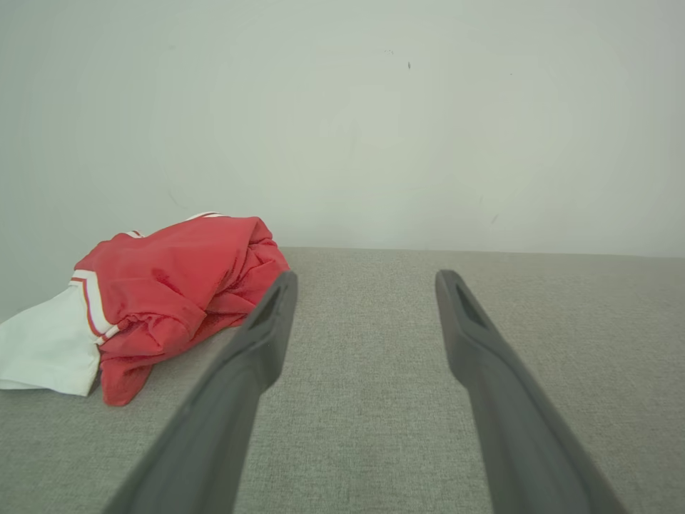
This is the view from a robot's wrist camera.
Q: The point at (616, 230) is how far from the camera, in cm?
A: Somewhere near 62.1 cm.
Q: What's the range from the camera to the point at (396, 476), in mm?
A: 196 mm, roughly.
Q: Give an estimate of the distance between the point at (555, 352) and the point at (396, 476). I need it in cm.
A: ~17.9 cm
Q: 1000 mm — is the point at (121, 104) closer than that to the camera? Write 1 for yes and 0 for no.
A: 1
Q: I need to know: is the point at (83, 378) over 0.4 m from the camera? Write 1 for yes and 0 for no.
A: 0
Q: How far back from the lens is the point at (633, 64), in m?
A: About 0.516 m.
